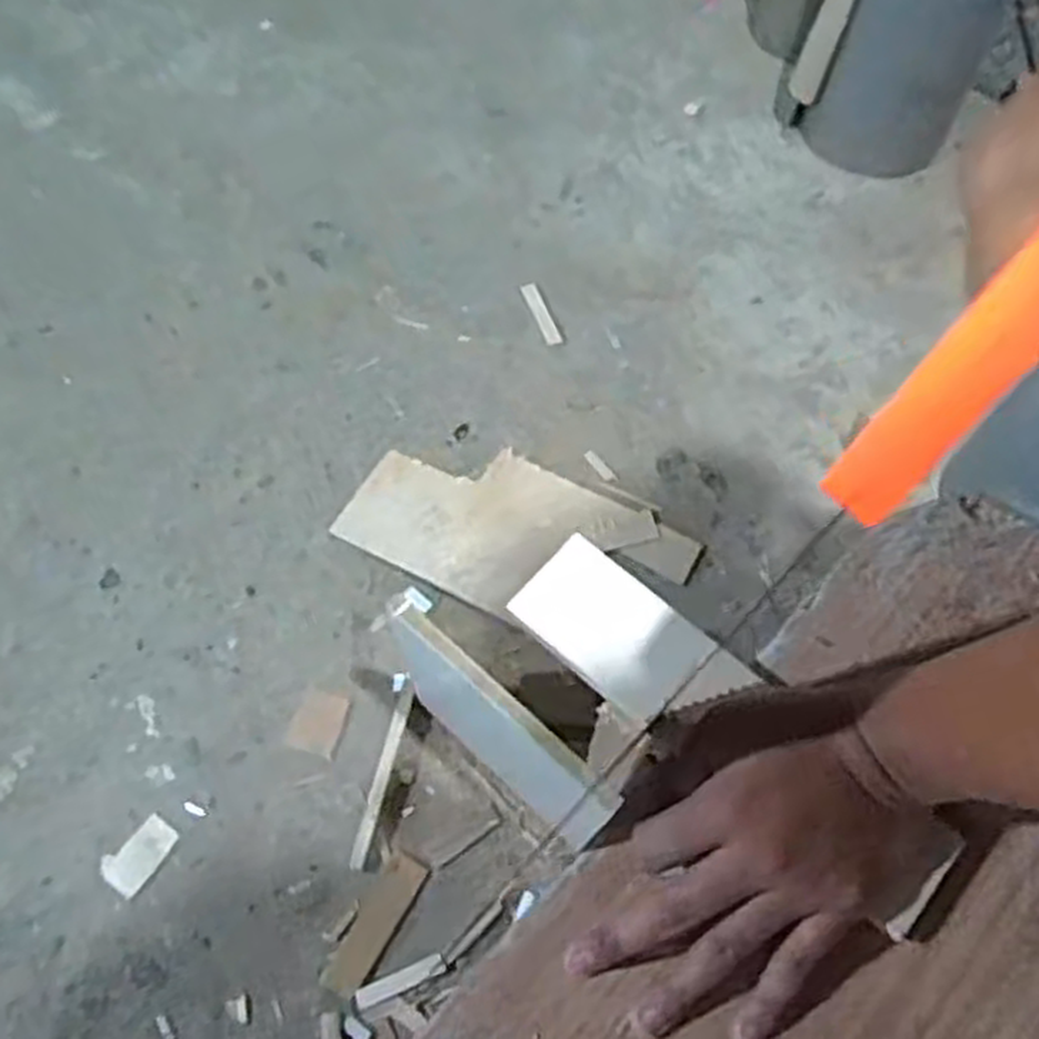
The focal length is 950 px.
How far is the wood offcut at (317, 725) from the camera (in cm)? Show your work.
Edges: (328, 691), (308, 753)
True size: about 8.4 cm
Size in the image = sqrt((328 - 308)^2 + (753 - 691)^2) = 65 px
Distance = focal length * true size / size in the image = 950 * 8.4 / 65 = 122.8 cm
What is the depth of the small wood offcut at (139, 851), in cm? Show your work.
Edges: (168, 823), (110, 886)
True size: about 10.4 cm
Size in the image = sqrt((168 - 110)^2 + (886 - 823)^2) = 86 px
Distance = focal length * true size / size in the image = 950 * 10.4 / 86 = 114.9 cm
